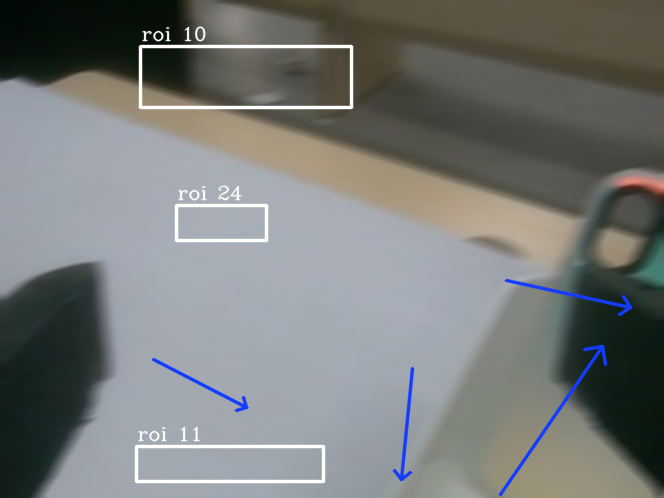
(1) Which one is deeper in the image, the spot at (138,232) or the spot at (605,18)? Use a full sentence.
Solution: Measured from the camera, the farther of the spot at (605,18) and the spot at (138,232) is the spot at (605,18).
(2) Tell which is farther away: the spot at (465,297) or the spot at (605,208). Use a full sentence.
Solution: Between the spot at (465,297) and the spot at (605,208), the object deeper in the scene is the spot at (465,297).
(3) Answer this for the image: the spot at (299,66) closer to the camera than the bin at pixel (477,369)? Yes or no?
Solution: No.
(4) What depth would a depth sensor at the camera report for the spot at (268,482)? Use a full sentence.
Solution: In camera coordinates, the spot at (268,482) has a depth of 237 mm.
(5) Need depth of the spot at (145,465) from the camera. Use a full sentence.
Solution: The distance between the lens and the spot at (145,465) is 239 mm.
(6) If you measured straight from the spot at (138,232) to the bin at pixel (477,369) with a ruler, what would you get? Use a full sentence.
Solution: The Euclidean distance from the spot at (138,232) to the bin at pixel (477,369) measures 266 mm.
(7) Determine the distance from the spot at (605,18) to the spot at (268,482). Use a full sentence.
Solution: A straight line from the spot at (605,18) to the spot at (268,482) would be 1484 mm long.
